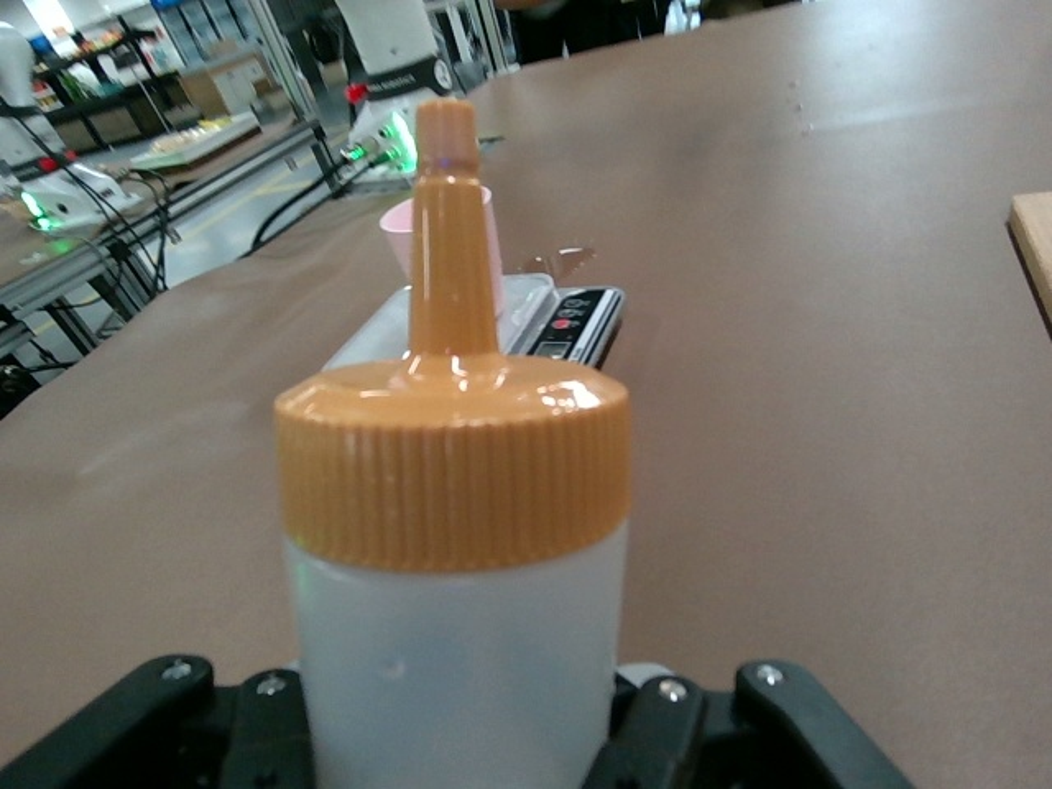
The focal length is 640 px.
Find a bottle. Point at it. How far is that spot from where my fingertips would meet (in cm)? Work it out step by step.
Where the fingertips would meet: pixel (488, 628), depth: about 16.4 cm
Bottle: pixel (454, 541), depth: about 7.6 cm
Ahead = object depth - fingertip depth = 7.6 - 16.4 = -8.8 cm
Right of the fingertips: about 0.2 cm
Down from the fingertips: about -4.2 cm
Distance = sqrt(ahead^2 + right^2 + down^2) = sqrt((-8.8)^2 + 0.2^2 + (-4.2)^2) = 9.8 cm
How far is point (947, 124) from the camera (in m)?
0.62
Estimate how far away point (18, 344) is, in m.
1.24
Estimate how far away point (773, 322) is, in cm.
43.3
